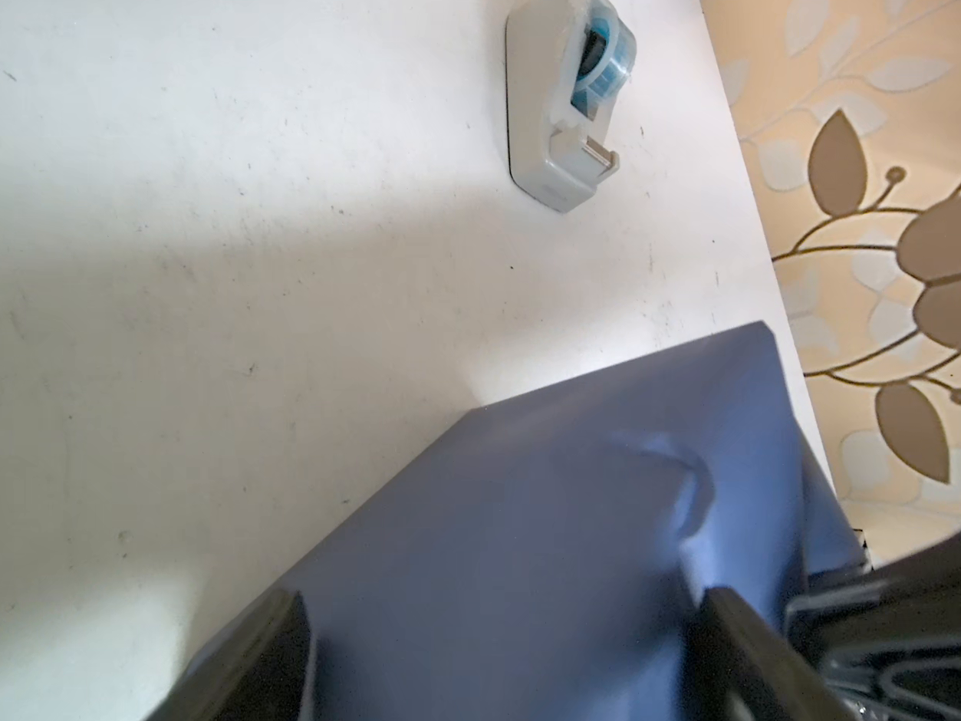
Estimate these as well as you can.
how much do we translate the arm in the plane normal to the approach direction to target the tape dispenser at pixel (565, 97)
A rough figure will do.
right by 3 centimeters / up by 6 centimeters

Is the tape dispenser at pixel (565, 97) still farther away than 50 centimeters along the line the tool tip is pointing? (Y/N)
N

